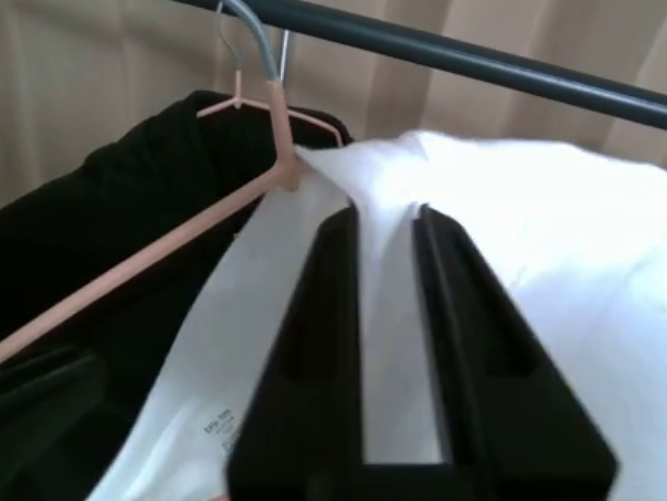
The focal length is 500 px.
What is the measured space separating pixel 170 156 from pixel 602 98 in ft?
1.03

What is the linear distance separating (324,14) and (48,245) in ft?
0.85

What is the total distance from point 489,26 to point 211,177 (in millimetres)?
357

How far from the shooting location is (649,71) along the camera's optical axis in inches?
19.87

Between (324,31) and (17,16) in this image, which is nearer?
(324,31)

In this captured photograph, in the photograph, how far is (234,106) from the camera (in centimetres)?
40.4

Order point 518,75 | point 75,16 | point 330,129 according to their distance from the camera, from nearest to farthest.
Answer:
point 518,75
point 330,129
point 75,16

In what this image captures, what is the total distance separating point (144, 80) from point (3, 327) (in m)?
0.43

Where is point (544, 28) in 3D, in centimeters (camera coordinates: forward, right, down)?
(51.6, 22.7, -23.9)

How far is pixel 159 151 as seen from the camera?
15.10 inches

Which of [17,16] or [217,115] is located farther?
[17,16]

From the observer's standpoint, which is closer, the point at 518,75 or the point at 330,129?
the point at 518,75

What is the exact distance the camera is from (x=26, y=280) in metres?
0.36

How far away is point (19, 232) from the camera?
357mm

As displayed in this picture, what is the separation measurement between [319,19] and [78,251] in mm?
243

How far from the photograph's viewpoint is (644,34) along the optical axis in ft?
1.61

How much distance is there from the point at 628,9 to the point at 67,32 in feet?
2.24

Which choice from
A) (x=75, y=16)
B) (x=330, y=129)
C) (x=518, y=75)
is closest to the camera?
(x=518, y=75)

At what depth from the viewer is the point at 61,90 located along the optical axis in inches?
28.24

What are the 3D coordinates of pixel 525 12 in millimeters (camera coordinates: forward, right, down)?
(514, 206, -255)

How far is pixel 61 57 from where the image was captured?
26.98 inches

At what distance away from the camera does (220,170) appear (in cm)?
42.1

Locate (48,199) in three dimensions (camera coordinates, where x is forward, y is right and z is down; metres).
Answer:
(0.364, -0.208, -0.037)
